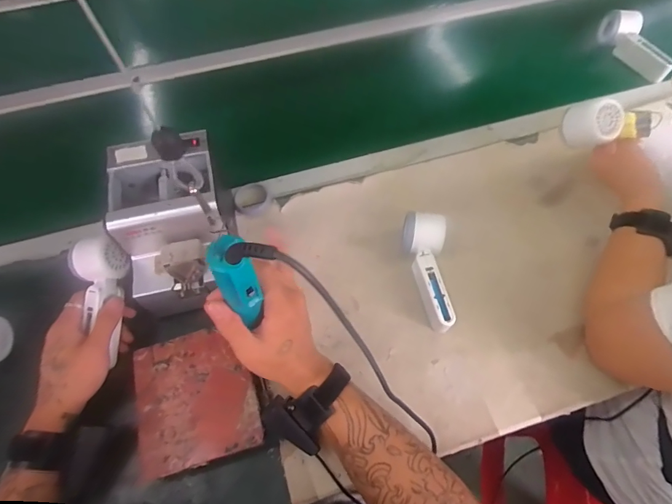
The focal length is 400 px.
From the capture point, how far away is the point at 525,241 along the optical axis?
579mm

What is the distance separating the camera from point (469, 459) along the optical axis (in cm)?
106.6

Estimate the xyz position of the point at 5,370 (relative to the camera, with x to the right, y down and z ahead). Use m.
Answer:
(-0.411, 0.148, 0.497)

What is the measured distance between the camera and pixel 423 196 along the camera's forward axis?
1.977 feet

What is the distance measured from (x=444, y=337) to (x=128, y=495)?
1.325 ft

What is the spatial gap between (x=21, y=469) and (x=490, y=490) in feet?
2.965

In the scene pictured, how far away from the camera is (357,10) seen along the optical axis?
3.996ft

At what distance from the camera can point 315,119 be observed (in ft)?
2.395

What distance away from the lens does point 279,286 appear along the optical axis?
1.225 ft

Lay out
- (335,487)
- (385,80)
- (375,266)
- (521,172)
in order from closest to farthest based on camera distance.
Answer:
(335,487) < (375,266) < (521,172) < (385,80)

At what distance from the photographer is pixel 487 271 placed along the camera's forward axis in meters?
0.550

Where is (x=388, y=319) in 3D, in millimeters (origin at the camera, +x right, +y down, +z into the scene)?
(70, 89, 534)

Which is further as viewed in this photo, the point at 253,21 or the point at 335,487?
the point at 253,21

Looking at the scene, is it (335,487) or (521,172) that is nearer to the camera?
(335,487)

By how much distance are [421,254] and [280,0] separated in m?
0.874

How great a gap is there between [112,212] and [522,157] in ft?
1.926

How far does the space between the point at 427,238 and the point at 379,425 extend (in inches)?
9.80

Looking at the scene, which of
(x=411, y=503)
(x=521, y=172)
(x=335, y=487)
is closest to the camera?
(x=411, y=503)

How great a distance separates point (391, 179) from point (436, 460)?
0.383m

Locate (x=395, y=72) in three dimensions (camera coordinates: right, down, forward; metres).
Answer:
(0.122, -0.364, 0.822)

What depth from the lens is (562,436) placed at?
0.721m

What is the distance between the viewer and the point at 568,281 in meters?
0.550

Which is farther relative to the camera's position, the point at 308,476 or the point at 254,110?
the point at 254,110
